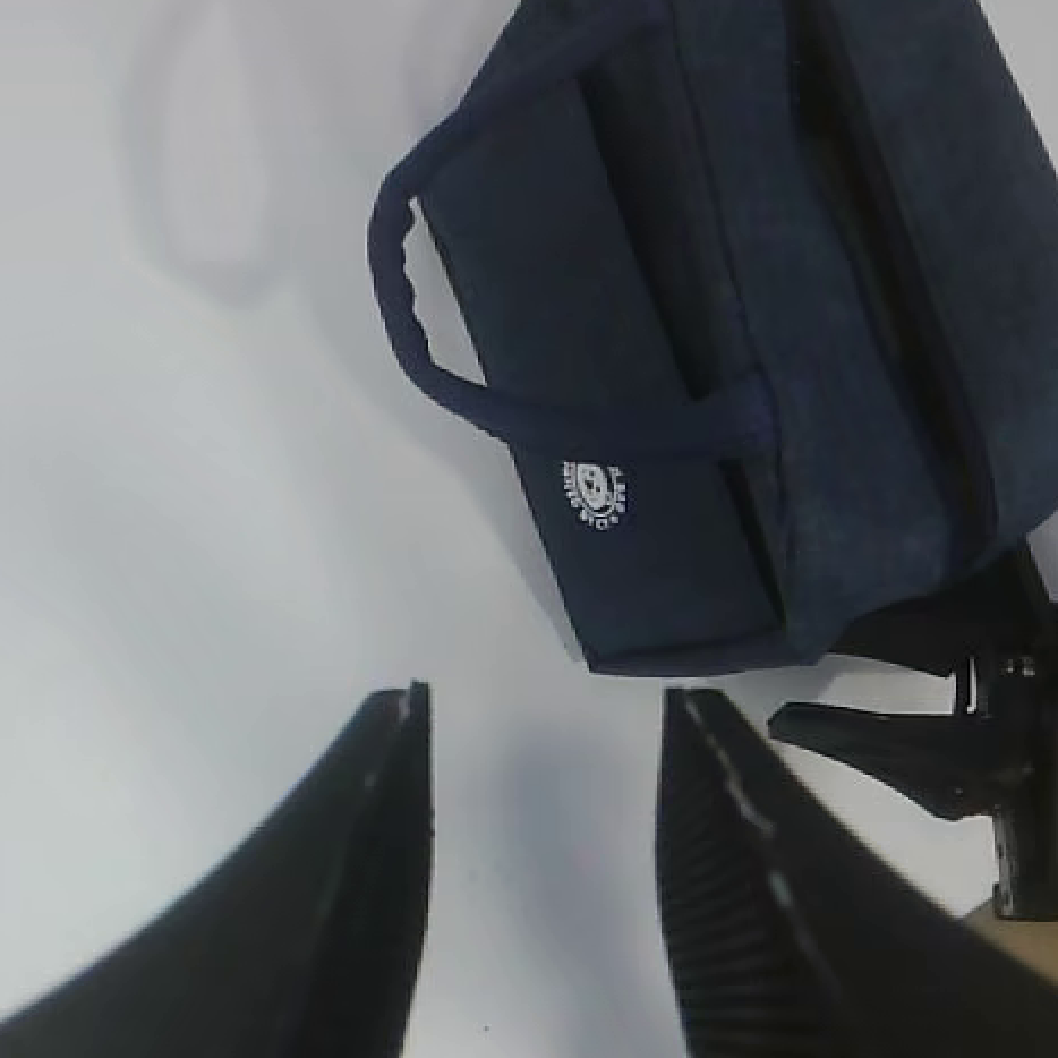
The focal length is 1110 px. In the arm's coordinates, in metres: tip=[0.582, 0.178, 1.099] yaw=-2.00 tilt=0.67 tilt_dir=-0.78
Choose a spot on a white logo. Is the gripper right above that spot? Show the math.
White logo: at (596, 490)
Where the gripper would land: (317, 777)
Offset right in the image ≈ 0.072 m
Offset up in the image ≈ 0.088 m
Image right, in the arm's axes = (cos(yaw), sin(yaw)) = (cos(-2.00), sin(-2.00)) = (-0.416, -0.909)
Image up, in the arm's axes = (-sin(yaw), cos(yaw)) = (0.909, -0.416)
Move = offset right * image right + offset up * image up = 0.072 * (-0.416, -0.909) + 0.088 * (0.909, -0.416) = (0.050, -0.102) m
New position = tip + move = (0.582, 0.178) + (0.050, -0.102) = (0.632, 0.076) m
Length of the move = sqrt(0.050^2 + (-0.102)^2) = 0.114 m
Lined up (within 0.02 m)? 0.114 >= 0.02, so no
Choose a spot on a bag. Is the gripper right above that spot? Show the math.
Bag: at (800, 309)
Where the gripper would land: (317, 777)
Offset right in the image ≈ 0.100 m
Offset up in the image ≈ 0.120 m
Image right, in the arm's axes = (cos(yaw), sin(yaw)) = (cos(-2.00), sin(-2.00)) = (-0.416, -0.909)
Image up, in the arm's axes = (-sin(yaw), cos(yaw)) = (0.909, -0.416)
Move = offset right * image right + offset up * image up = 0.100 * (-0.416, -0.909) + 0.120 * (0.909, -0.416) = (0.067, -0.141) m
New position = tip + move = (0.582, 0.178) + (0.067, -0.141) = (0.649, 0.037) m
Length of the move = sqrt(0.067^2 + (-0.141)^2) = 0.156 m
Lined up (within 0.02 m)? 0.156 >= 0.02, so no
